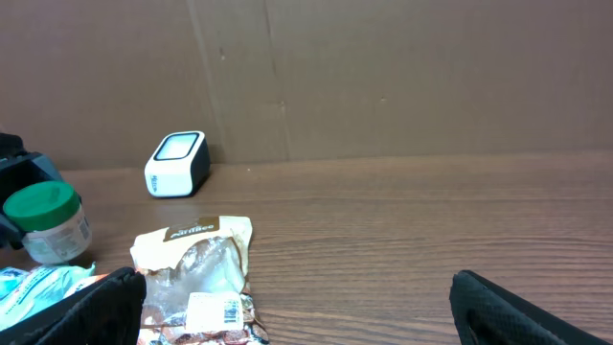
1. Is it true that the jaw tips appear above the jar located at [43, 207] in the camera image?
No.
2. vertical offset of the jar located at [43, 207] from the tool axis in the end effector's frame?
113 mm down.
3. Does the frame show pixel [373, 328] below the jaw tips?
Yes.
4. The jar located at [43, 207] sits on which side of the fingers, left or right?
Left.
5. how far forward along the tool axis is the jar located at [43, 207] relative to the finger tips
229 mm.
